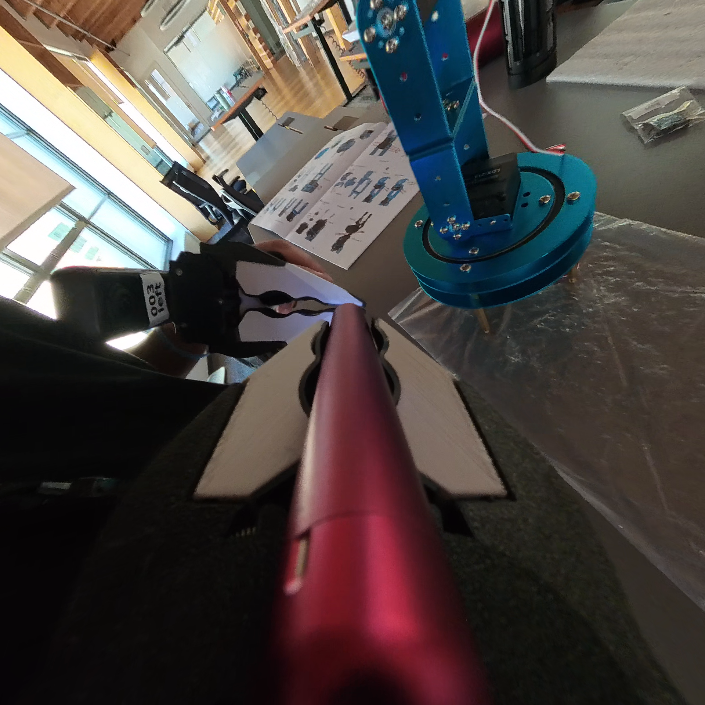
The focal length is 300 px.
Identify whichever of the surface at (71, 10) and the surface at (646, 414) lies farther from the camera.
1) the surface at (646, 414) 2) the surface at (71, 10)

2

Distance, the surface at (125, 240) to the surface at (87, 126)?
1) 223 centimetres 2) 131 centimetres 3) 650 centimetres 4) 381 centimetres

2

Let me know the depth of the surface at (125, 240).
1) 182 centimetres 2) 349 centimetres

2

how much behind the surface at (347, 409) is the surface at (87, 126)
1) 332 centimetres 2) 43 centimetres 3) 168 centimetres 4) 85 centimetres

1

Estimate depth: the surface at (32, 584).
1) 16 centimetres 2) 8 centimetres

1

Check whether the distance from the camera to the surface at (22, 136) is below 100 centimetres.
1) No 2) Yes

1

